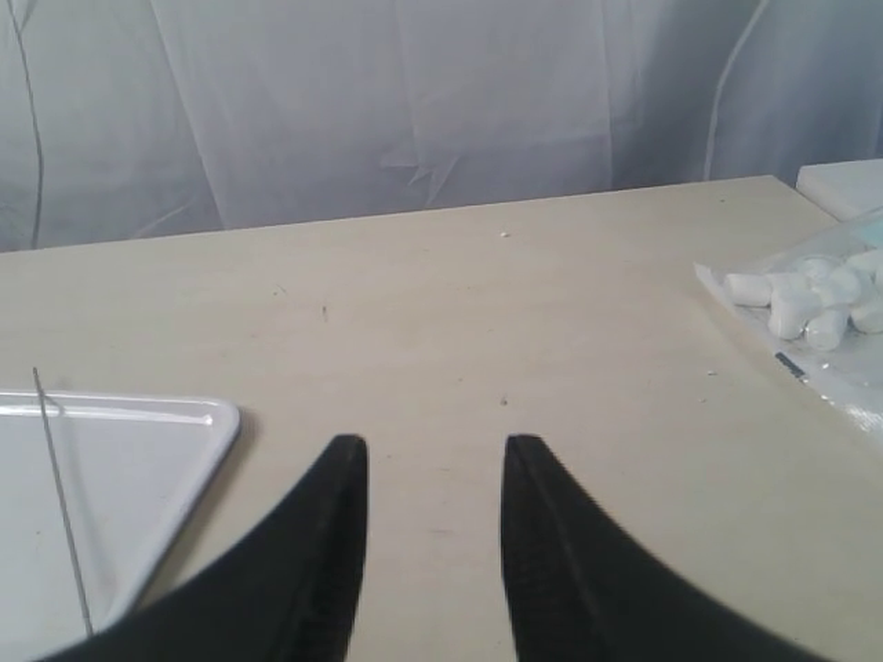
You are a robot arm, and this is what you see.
Lateral offset, tool tip to the thin grey metal skewer?
For the thin grey metal skewer: 26.5 centimetres to the left.
Estimate the camera's range to the thin grey metal skewer.
The depth is 46.4 centimetres.
